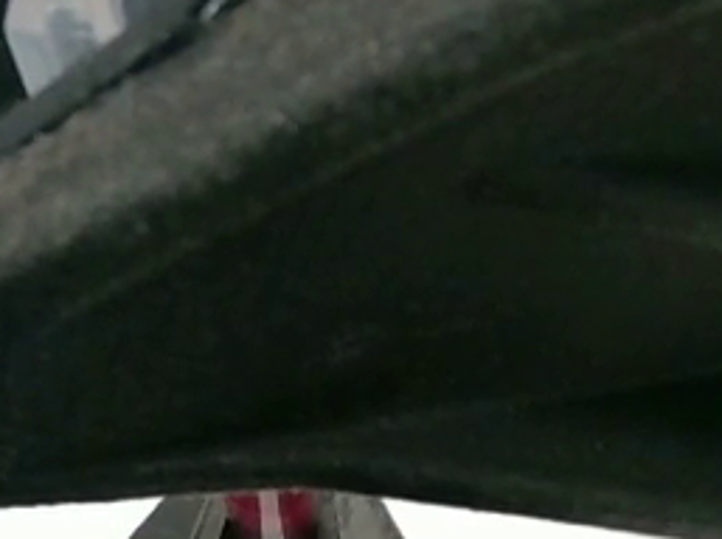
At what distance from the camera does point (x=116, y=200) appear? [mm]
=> 45 mm
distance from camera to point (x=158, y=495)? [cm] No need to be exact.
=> 6 cm
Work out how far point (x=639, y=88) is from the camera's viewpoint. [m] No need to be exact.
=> 0.04 m
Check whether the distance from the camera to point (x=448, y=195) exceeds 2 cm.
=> Yes
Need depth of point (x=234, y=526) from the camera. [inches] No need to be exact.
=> 5 in
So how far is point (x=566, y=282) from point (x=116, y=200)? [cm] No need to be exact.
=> 2 cm
